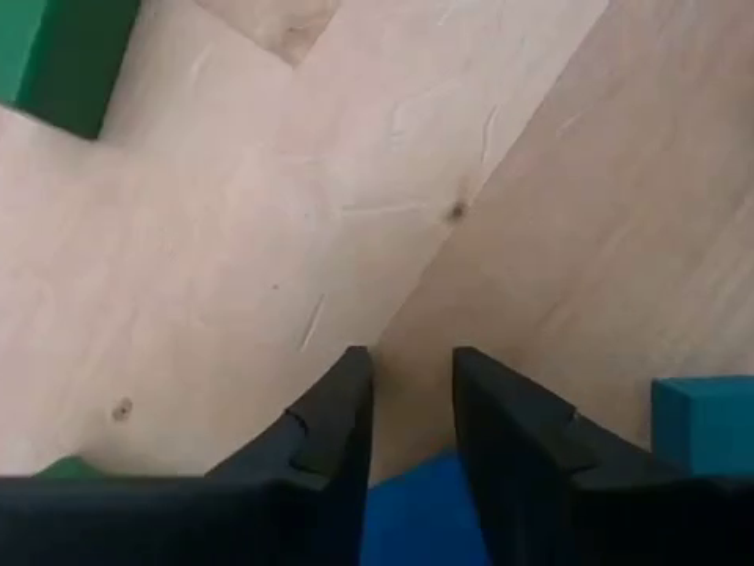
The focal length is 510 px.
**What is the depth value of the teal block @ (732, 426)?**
around 0.095 metres

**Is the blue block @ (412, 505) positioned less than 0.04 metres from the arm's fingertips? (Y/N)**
Y

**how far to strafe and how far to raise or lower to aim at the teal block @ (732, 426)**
right by 0.061 metres, then down by 0.002 metres

